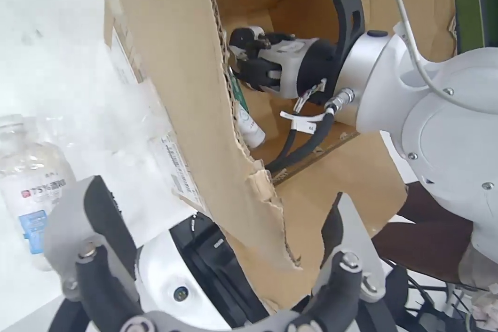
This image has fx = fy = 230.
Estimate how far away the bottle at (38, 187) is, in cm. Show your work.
Actual size: about 8.0 cm
Edge pixels: (5, 203), (72, 172)
Size in pixels = sqrt((72 - 5)^2 + (203 - 172)^2) = 74 px
Depth = focal length * actual size / size in pixels = 230 * 8.0 / 74 = 24.9 cm
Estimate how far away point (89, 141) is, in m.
0.303
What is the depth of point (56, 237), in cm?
8.5
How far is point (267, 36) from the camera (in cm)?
24.4
